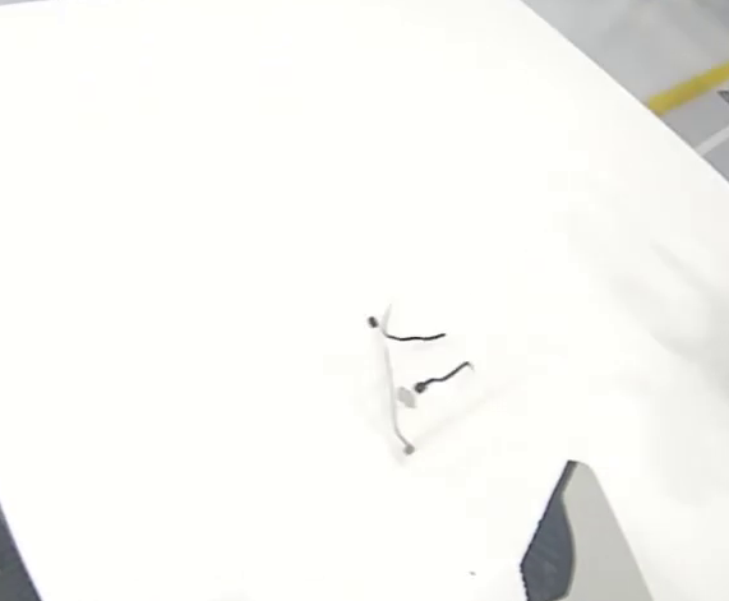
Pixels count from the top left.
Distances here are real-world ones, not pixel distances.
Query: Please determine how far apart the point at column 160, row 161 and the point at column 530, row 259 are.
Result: About 10.3 in apart.
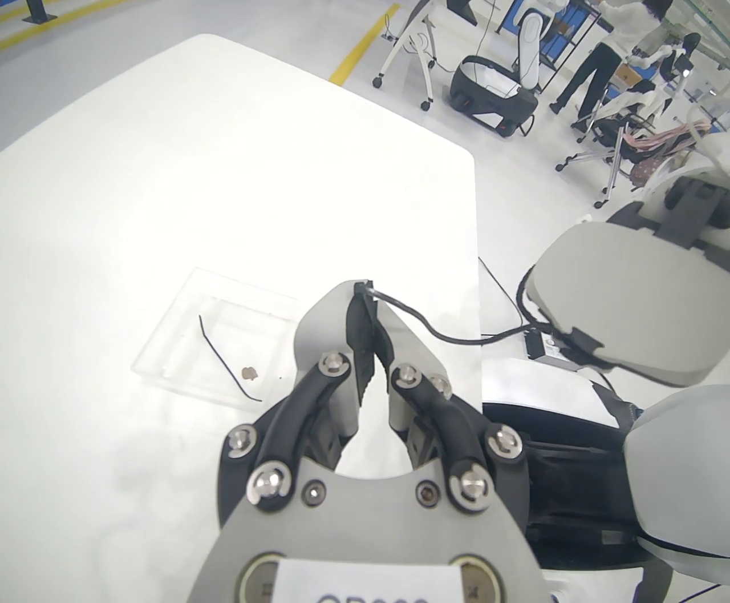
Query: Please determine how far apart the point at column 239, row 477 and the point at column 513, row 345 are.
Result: About 50.7 in apart.
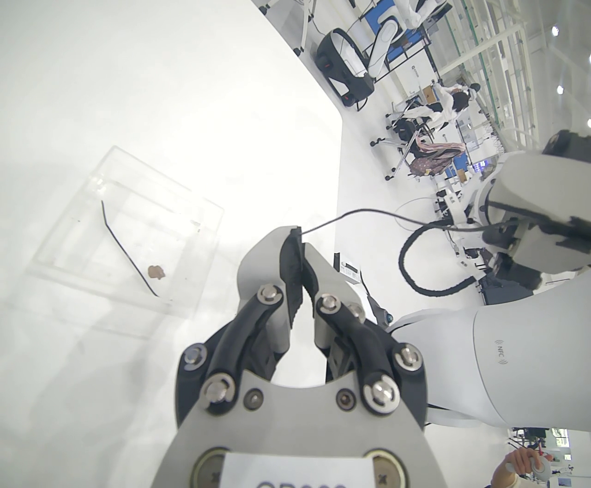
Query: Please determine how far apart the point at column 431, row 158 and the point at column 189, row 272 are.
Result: About 120.7 in apart.
